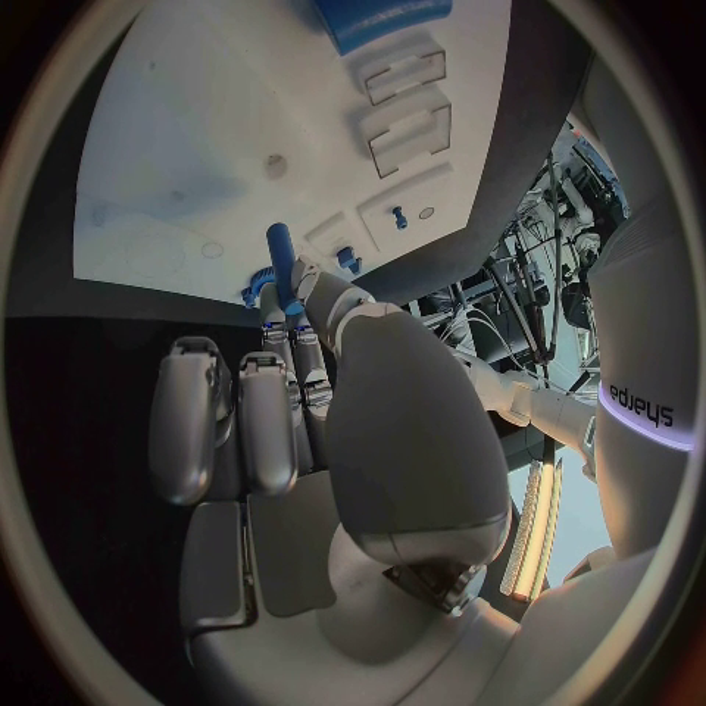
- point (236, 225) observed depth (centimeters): 15.8
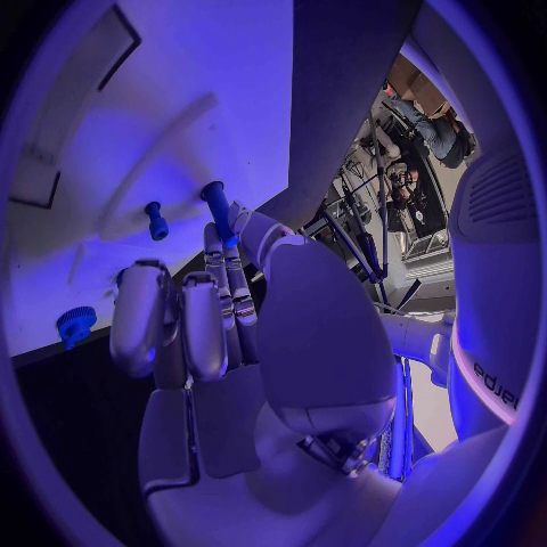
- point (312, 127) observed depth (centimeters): 12.7
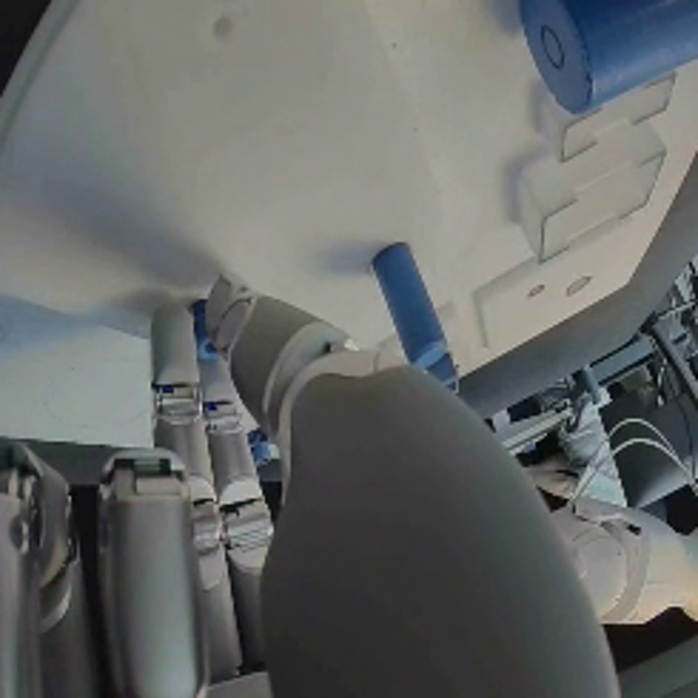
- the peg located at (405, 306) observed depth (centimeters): 13.8
